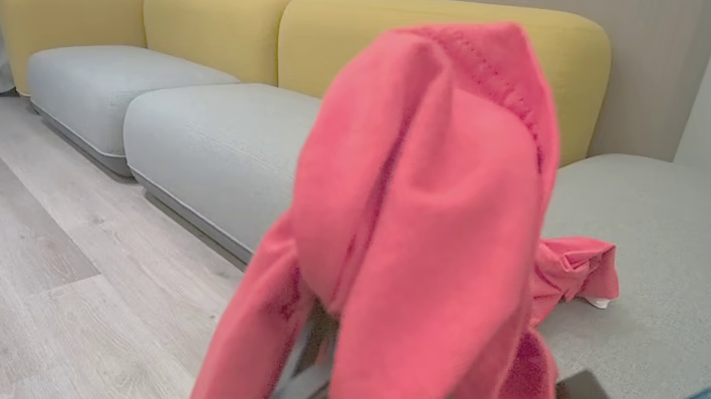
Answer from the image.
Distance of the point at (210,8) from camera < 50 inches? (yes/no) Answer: No.
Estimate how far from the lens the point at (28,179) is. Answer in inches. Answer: 71.4 inches.
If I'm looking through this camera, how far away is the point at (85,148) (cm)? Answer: 200.7 centimetres.
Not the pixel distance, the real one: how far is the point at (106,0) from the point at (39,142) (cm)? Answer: 85.4 centimetres.
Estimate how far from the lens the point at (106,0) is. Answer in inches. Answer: 102.1 inches.
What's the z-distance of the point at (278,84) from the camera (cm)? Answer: 208.7 centimetres.
